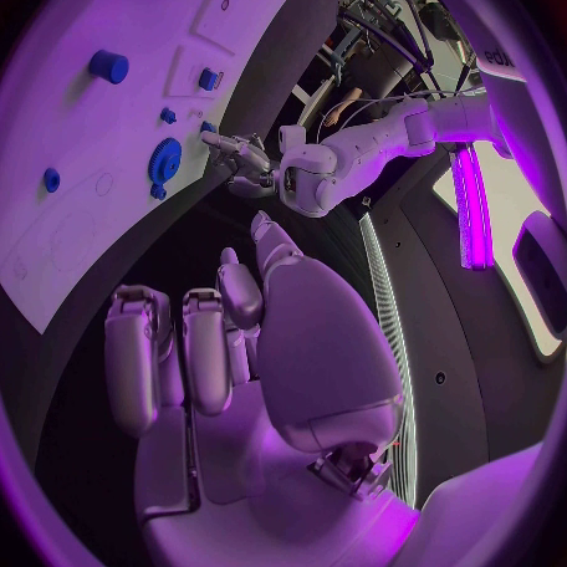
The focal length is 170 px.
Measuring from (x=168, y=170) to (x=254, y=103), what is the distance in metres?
0.299

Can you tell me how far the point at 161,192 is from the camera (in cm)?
20.1

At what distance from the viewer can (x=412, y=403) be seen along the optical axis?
1.009 m

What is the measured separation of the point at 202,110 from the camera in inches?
7.47

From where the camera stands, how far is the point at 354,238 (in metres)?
2.375

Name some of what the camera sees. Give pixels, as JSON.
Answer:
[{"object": "board", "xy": [57, 231]}]

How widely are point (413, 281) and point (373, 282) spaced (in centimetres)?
57.4

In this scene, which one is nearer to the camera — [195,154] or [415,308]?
[195,154]

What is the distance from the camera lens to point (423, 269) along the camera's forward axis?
1458mm

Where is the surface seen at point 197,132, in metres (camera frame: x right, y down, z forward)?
(-0.145, -0.206, 0.218)

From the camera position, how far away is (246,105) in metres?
0.309

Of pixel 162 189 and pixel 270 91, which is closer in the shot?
pixel 162 189

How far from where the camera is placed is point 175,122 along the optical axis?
0.523ft

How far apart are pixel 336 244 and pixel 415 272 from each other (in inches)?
37.52

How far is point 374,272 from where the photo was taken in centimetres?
210.4

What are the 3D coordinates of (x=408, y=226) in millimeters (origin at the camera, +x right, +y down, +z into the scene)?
(1688, -601, 1864)

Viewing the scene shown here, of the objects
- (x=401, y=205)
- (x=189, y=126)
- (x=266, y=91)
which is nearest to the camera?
(x=189, y=126)

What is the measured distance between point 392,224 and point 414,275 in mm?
927
